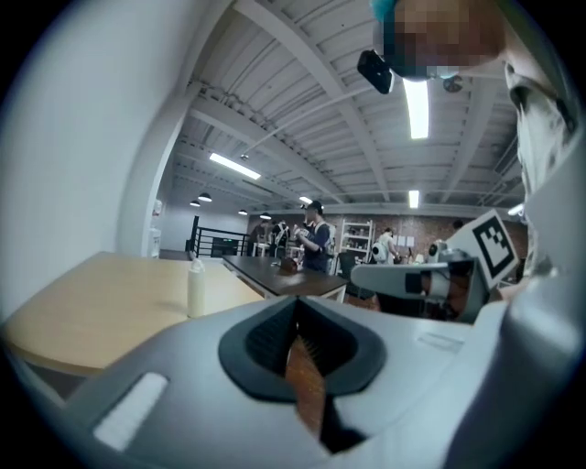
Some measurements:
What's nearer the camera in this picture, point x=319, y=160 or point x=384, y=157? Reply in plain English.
Looking at point x=319, y=160 and point x=384, y=157, what sits nearer the lens is point x=384, y=157.
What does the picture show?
A fisheye view from a gripper in a large workshop-like room, with a pale bottle on a light wooden table, a dark table behind it and several people in the background.
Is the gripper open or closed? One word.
Open
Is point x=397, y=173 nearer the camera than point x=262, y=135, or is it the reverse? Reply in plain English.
Between point x=397, y=173 and point x=262, y=135, the one more in the foreground is point x=262, y=135.
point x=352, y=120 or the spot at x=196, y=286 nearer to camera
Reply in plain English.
Comparing point x=352, y=120 with the spot at x=196, y=286, the nearer to the camera is the spot at x=196, y=286.
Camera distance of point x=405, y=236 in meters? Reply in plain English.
The z-distance from the camera to point x=405, y=236 is 3.74 m.
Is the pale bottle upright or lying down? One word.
Upright
